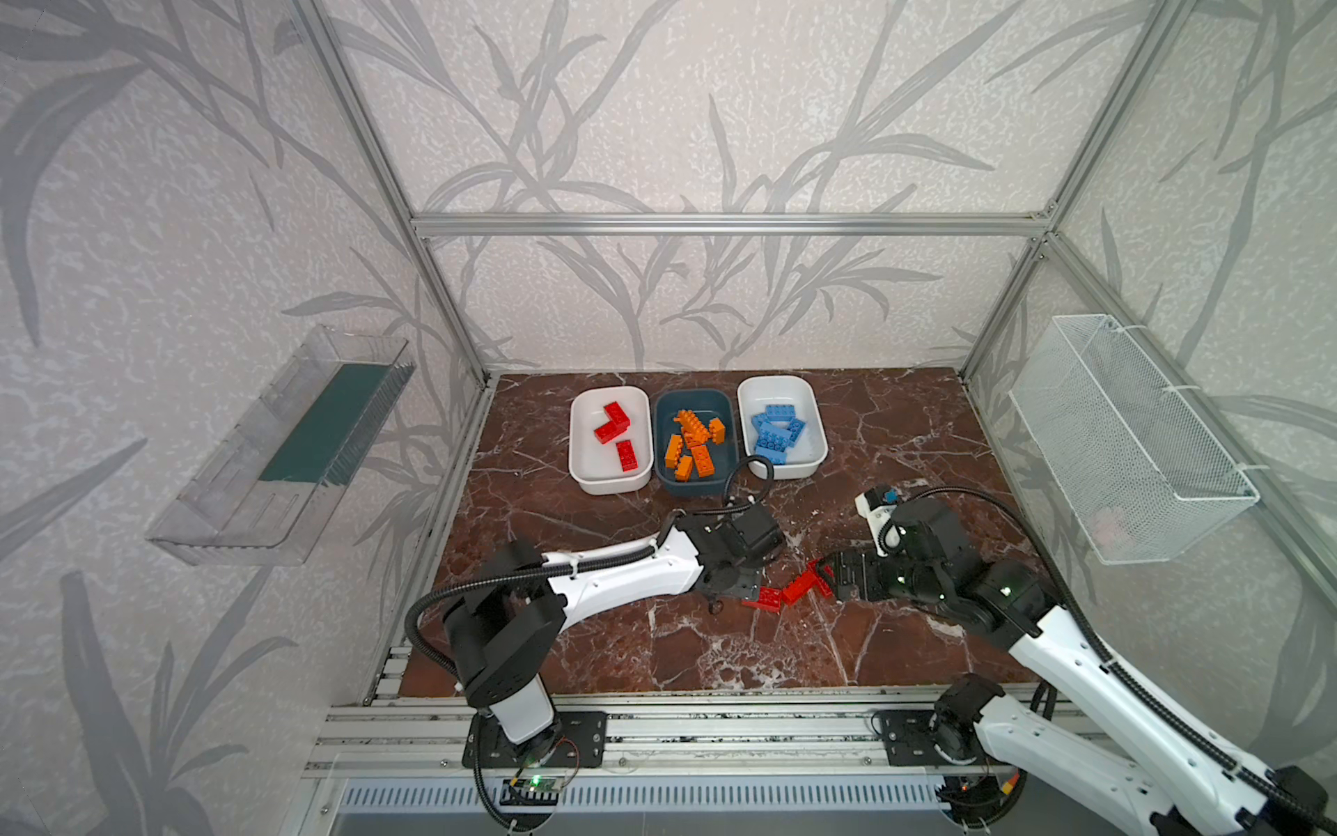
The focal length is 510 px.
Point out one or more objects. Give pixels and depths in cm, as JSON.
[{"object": "red lego brick", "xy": [608, 432], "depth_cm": 109.5}, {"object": "red lego brick upright", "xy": [618, 424], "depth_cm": 109.1}, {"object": "small orange lego brick", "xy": [716, 430], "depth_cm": 106.9}, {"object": "orange lego brick", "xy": [682, 474], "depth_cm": 101.5}, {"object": "orange lego brick", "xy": [704, 462], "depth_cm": 104.6}, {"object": "blue lego brick", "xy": [760, 421], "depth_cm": 110.7}]
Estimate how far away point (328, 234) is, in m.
0.784
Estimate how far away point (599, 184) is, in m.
0.922
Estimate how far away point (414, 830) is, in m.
0.694
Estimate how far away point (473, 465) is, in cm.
107.5
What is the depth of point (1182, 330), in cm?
72.9
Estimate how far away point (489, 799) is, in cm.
70.3
